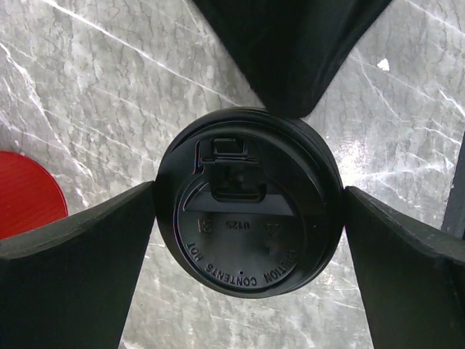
The straight-line distance between the gripper tips and the red cup is 20.6 centimeters.
The distance from the camera to the black lid seen at column 249, row 182 is 13.2 centimeters.
